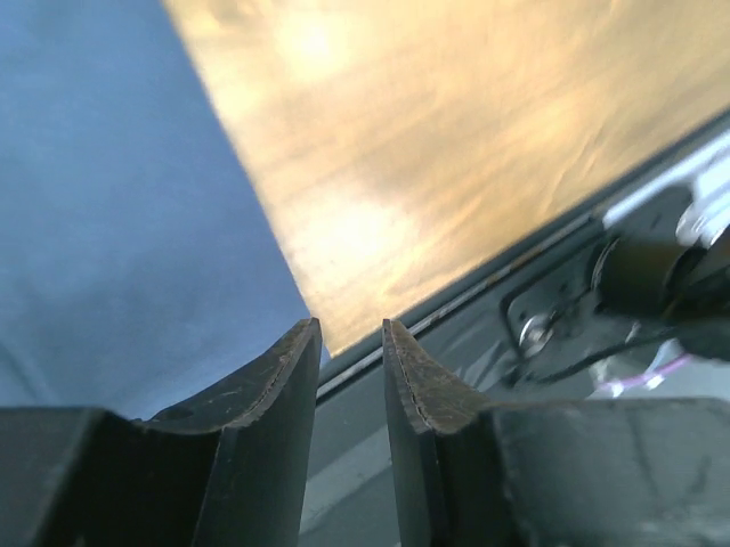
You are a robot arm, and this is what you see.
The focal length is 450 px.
The 3D distance between the spot at (622, 172) and the spot at (479, 343) comes to 171mm.
The spot at (6, 307) is at a depth of 200mm.
The z-distance from the camera to the spot at (479, 343) is 308mm.
The spot at (144, 262) appears at a camera distance of 214mm.
